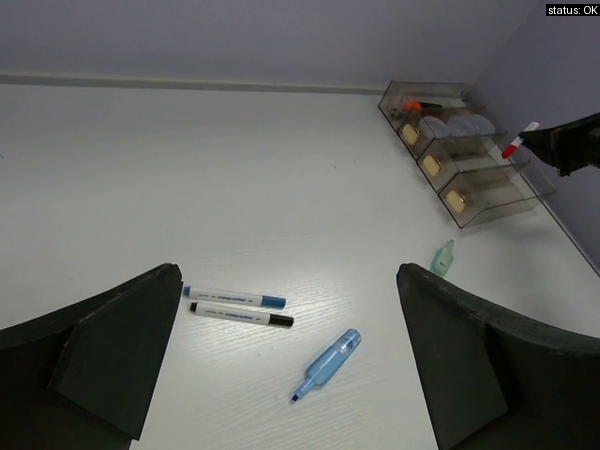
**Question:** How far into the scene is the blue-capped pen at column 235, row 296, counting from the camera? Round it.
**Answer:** 44 cm.

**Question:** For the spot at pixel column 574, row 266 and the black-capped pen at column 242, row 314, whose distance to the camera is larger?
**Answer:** The spot at pixel column 574, row 266.

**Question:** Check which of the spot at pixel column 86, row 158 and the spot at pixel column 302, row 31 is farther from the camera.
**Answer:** The spot at pixel column 302, row 31.

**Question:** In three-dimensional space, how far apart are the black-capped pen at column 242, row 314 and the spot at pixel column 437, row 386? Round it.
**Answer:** 34 cm.

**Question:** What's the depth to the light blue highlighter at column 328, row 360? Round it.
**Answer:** 42 cm.

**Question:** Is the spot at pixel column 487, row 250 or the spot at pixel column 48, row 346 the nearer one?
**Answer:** The spot at pixel column 48, row 346.

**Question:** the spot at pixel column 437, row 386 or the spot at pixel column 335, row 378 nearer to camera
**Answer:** The spot at pixel column 437, row 386.

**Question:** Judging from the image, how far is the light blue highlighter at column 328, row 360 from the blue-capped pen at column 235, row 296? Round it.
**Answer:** 13 cm.

